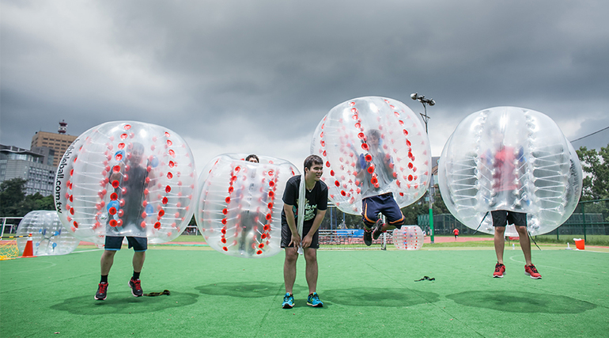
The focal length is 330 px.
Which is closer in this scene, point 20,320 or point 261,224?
point 20,320

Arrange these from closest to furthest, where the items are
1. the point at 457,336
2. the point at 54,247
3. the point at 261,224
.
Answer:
the point at 457,336
the point at 261,224
the point at 54,247

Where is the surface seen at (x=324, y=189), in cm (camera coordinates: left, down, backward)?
(-23, 24, -379)

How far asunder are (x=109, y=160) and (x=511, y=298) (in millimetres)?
4813

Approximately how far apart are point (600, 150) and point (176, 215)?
30957 millimetres

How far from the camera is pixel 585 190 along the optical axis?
28.2 metres

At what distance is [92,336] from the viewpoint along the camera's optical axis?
2.49 metres

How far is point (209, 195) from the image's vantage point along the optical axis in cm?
416

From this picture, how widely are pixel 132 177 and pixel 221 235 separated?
4.04 feet

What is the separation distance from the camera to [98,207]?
3.52 meters

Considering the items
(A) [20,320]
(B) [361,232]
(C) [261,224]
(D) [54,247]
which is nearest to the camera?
(A) [20,320]

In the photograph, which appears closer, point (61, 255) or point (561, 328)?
point (561, 328)

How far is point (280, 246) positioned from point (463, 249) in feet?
44.2

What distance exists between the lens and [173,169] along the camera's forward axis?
12.7 feet

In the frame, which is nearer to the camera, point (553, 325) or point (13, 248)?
point (553, 325)

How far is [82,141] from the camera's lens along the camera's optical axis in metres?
3.77

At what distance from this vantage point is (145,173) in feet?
11.9

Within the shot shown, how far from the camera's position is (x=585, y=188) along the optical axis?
27750 millimetres

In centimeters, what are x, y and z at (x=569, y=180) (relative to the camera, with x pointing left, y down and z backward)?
(-300, 13, -371)

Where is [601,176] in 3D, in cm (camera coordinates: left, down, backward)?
(-2587, 69, -2850)

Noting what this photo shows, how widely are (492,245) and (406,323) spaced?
20002mm

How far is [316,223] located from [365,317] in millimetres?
1110

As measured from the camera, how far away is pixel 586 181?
955 inches
